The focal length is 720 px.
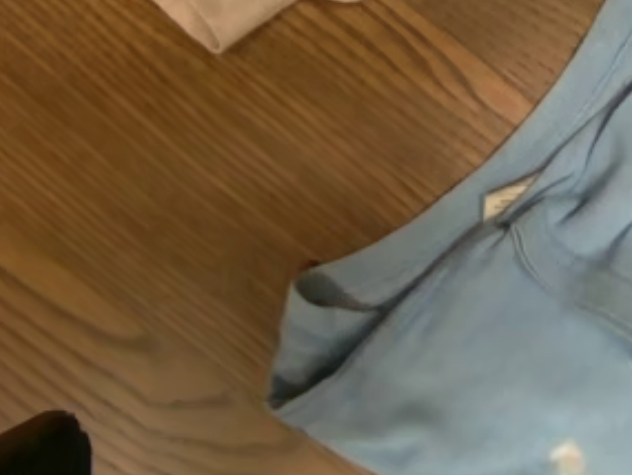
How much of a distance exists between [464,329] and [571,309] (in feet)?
0.136

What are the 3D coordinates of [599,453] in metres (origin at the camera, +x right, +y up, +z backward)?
(0.110, -0.084, -0.270)

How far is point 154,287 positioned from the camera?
294 mm

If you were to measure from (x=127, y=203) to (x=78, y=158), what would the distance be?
0.025 m

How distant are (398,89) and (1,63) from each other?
153 millimetres

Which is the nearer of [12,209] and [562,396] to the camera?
[562,396]

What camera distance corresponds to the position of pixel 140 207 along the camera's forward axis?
0.959 feet

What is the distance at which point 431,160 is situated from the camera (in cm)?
27.3

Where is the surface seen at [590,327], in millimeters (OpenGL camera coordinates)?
(105, -35, -266)

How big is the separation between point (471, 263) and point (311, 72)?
95 millimetres

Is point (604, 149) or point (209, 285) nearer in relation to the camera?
point (604, 149)

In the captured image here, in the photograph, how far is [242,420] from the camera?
0.294 metres

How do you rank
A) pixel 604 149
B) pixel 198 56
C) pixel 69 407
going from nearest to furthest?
1. pixel 604 149
2. pixel 198 56
3. pixel 69 407

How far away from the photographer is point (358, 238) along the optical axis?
0.921 feet

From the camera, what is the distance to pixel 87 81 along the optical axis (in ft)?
0.954

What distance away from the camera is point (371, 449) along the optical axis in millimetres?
280

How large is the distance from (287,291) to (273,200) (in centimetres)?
3.6

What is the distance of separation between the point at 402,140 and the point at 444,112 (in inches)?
0.77

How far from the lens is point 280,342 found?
0.944 feet

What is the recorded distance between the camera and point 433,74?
0.270 meters

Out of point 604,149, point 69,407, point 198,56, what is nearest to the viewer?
point 604,149

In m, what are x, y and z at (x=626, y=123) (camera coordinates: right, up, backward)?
(0.117, 0.043, -0.256)
